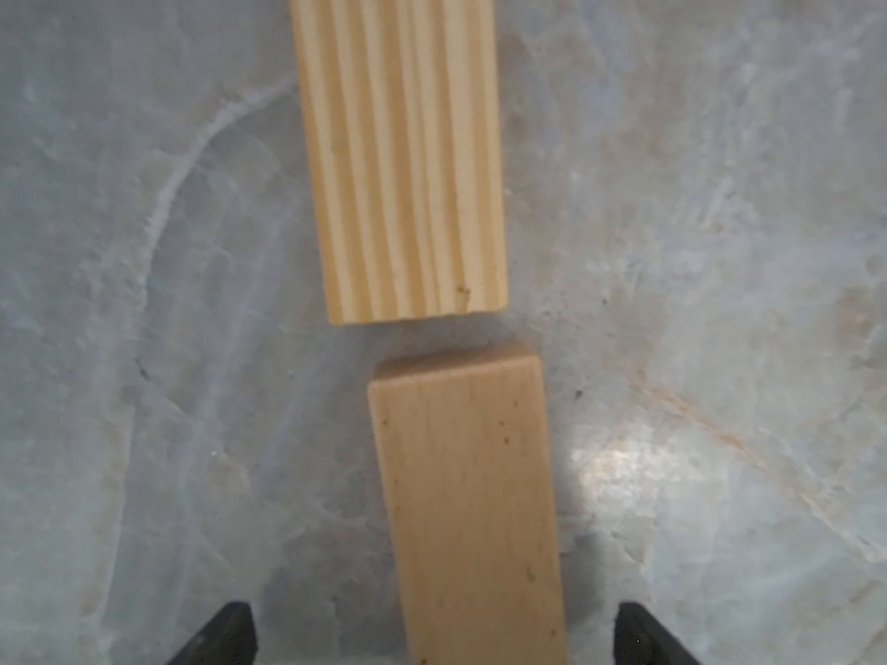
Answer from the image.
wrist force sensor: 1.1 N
Prompt: How far are the fingers' ends from the spot at 469,515? Roughly is fine.
Response: 3 cm.

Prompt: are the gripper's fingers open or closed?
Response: open

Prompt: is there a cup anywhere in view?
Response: no, there's no cup in view.

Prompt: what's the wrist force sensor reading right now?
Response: 1.1 N

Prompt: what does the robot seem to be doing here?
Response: lining up to grab a wooden block

Prompt: Still short of the striped block at 401,118 after the jaws advance 3 cm straight ahead?
Response: No.

